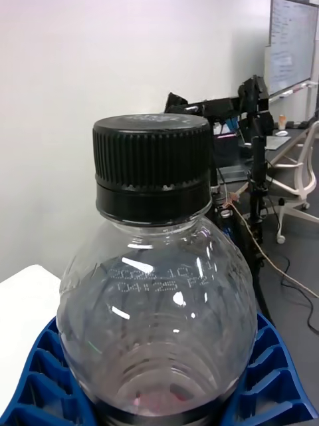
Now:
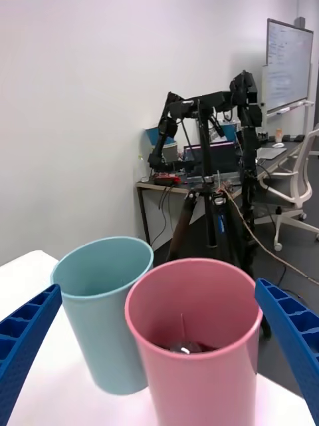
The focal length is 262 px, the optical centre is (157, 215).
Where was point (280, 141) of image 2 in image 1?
[283, 128]
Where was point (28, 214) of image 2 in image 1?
[24, 218]
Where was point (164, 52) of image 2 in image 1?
[161, 36]
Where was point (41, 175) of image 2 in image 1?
[36, 177]
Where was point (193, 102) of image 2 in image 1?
[197, 108]
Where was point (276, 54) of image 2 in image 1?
[279, 33]
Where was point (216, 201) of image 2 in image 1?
[223, 213]
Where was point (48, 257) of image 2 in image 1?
[47, 273]
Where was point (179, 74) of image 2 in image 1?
[178, 60]
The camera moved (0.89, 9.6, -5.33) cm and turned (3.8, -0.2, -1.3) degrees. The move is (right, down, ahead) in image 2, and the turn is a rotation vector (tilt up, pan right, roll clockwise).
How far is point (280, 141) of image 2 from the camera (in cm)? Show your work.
Match in image 1: (283, 128)
Lens distortion: small
Without the rotation = (283, 128) rotated by (-3.8, 0.2, 1.3) degrees = (283, 150)
Disparity in y = 150 - 141 = 9 px, too small to triangulate
Depth by eye ~ 250.7 cm
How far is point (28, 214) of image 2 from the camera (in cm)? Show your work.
Match in image 1: (24, 218)
Lens distortion: small
Without the rotation = (24, 218) rotated by (-3.8, 0.2, 1.3) degrees = (25, 232)
Disparity in y = 232 - 214 = 18 px
Pixels from centre = 232 - 215 = 17 px
Depth = (focal length * move down - pixels from centre * move ahead) / disparity = (262 * 9.6 - 17 * (-5.33)) / 18 = (2515.2 - (-90.61)) / 18 = 2605.81 / 18 = 144.8 cm
